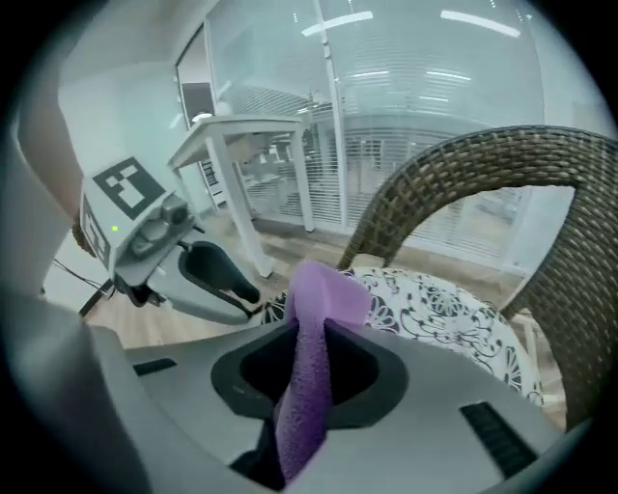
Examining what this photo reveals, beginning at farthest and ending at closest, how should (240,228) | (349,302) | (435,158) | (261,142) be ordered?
(261,142) > (240,228) > (435,158) > (349,302)

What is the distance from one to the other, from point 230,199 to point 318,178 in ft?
1.964

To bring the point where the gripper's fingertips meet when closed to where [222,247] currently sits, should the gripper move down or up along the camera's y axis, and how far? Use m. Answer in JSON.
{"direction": "up", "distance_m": 0.053}

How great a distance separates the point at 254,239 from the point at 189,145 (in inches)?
20.71

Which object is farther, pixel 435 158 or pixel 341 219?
pixel 341 219

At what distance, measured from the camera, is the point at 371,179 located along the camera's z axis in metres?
0.761

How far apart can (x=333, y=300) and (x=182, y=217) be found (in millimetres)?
164

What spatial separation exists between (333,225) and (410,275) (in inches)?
33.30

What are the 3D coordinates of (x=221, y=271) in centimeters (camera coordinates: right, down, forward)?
(-10.7, 2.9, 15.8)

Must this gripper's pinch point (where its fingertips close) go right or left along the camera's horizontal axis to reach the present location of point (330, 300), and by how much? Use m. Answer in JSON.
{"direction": "right", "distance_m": 0.023}

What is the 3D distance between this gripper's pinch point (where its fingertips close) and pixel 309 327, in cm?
1.2

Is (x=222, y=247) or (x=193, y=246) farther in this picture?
(x=222, y=247)

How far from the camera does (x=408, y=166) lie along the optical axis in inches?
6.28

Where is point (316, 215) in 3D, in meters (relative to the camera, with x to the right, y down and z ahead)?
(0.041, -0.234, 1.052)

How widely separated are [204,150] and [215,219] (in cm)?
126.0

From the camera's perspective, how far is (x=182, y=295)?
0.098 meters

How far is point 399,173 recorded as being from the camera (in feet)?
0.547

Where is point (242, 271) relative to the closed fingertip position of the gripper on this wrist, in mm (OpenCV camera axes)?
(-72, -25, 52)

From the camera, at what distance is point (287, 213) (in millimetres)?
1187

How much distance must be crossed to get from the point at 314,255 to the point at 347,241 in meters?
0.236

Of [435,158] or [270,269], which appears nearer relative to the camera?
[435,158]

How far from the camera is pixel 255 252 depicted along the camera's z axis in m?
0.674

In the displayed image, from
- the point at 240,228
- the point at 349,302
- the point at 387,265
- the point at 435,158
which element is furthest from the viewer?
the point at 240,228

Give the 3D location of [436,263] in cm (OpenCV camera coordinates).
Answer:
(70.0, 9.1, 65.8)

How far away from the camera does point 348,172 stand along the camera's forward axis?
79.9cm

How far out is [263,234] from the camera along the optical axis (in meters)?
1.124

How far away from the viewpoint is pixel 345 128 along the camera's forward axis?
0.660 m
